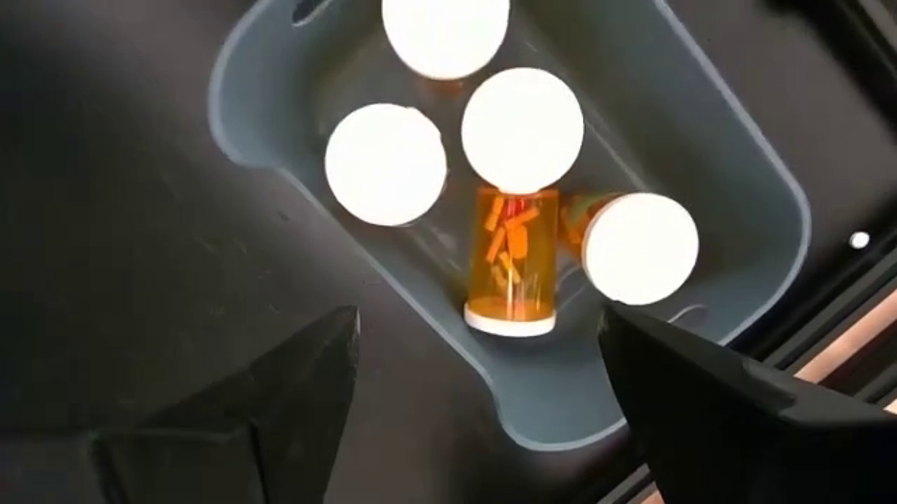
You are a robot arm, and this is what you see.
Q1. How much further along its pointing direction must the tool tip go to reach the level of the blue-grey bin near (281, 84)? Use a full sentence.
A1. The gripper's remaining advance to be level with the blue-grey bin near (281, 84) is 10.4 centimeters.

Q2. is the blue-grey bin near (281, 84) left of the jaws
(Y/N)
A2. Y

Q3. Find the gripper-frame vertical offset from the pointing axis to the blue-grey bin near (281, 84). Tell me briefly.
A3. Go 5.4 centimeters up.

